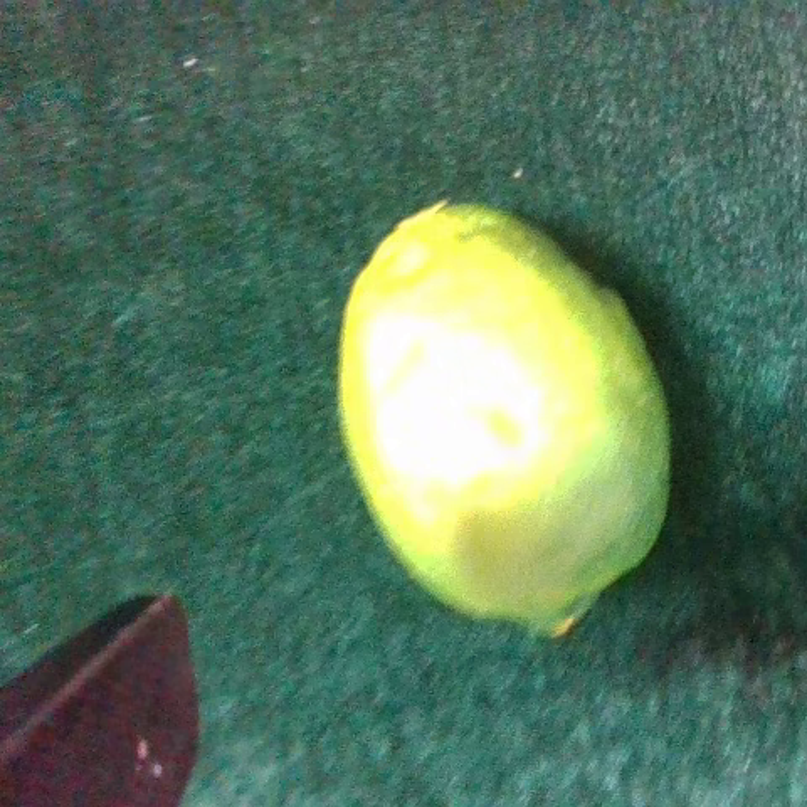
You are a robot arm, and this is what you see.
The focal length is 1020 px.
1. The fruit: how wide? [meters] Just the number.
0.078
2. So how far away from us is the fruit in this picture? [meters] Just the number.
0.183
